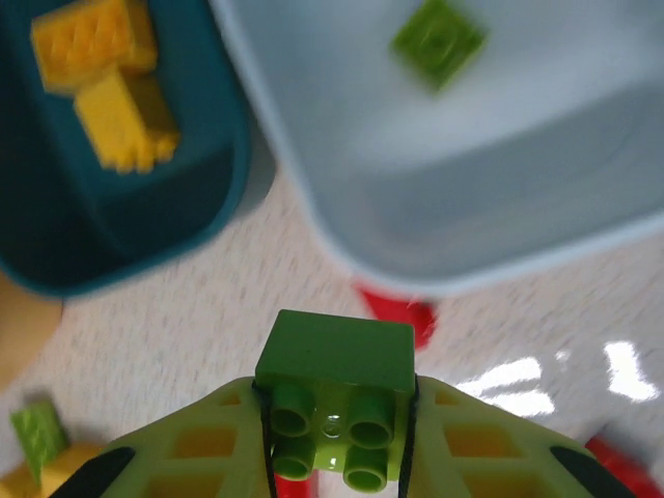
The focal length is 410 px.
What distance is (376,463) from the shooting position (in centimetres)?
8.3

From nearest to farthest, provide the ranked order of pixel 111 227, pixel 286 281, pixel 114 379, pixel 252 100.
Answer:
pixel 252 100 < pixel 286 281 < pixel 111 227 < pixel 114 379

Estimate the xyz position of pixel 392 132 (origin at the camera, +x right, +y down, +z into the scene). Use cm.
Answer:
(3.0, -6.2, 20.8)

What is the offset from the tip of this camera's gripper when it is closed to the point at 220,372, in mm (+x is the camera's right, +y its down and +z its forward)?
(-75, 44, 172)

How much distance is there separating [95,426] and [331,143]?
0.275 metres

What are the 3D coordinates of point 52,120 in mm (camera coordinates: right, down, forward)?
(-179, -84, 256)

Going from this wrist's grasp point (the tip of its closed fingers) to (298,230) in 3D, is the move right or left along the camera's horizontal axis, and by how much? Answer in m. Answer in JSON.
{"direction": "left", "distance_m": 0.022}

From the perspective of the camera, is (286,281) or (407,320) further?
(286,281)

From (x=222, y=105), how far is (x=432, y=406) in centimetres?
20.6

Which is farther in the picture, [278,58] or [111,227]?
[111,227]

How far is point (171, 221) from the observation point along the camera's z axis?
0.822ft

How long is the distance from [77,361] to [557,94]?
348 millimetres

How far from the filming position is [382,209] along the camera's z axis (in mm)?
216

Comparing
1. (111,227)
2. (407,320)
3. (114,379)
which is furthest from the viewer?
(114,379)

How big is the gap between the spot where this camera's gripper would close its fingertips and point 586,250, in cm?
10.3

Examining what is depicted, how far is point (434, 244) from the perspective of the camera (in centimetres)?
21.6

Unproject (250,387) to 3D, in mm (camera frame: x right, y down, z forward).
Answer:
(-17, 28, 85)

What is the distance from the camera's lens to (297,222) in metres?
0.233

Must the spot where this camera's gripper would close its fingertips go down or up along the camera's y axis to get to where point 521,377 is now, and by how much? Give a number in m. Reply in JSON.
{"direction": "down", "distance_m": 0.032}

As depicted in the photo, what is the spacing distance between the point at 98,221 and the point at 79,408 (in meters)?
0.150

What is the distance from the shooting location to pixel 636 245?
0.628 ft

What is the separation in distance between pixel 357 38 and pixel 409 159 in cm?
6.6

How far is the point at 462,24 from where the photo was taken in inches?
6.76

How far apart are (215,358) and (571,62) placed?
255 mm

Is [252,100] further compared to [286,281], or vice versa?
[286,281]

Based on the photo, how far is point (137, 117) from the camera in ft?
0.685

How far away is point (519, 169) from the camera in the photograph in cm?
19.5
